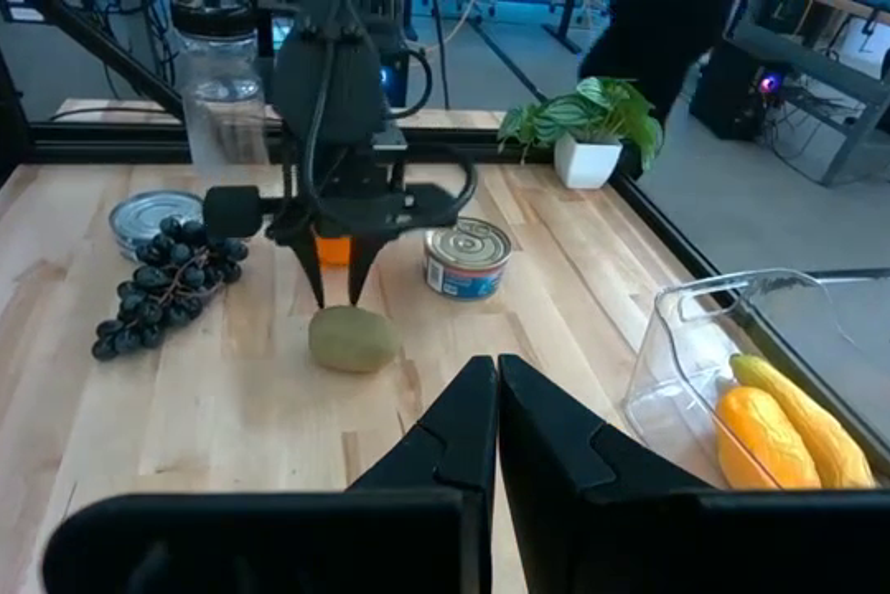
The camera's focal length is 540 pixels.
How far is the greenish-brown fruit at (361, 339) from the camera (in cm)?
43.2
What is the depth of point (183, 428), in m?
0.373
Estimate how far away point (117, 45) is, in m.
0.551
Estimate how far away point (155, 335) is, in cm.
41.8
